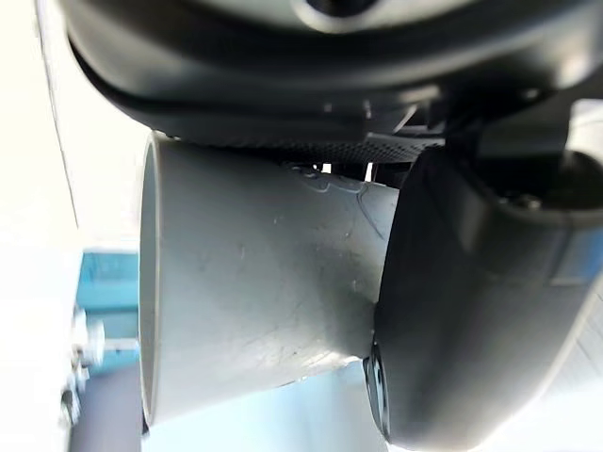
is the camera less than 0.7 in away from the spot at pixel column 190, row 44
nope
is the camera less than 2 in away from the spot at pixel column 306, row 363
nope
is the camera less than 5 in away from the spot at pixel column 406, row 192
yep
is the camera less than 1.3 in away from the spot at pixel column 471, row 398
nope
is the camera less than 3 in away from the spot at pixel column 462, row 406
yep
